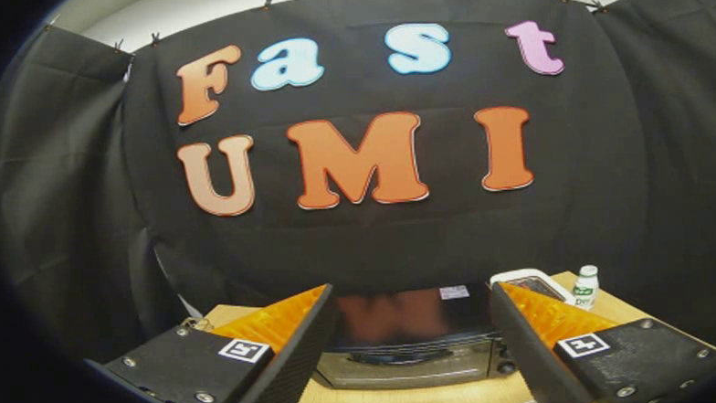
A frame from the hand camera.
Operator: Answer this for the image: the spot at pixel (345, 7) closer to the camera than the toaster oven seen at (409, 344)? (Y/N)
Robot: N
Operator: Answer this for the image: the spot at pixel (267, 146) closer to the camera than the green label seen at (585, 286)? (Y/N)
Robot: N
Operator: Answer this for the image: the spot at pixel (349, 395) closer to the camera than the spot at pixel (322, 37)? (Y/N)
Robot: Y
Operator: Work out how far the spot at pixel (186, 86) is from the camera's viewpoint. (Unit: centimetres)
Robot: 84.5cm
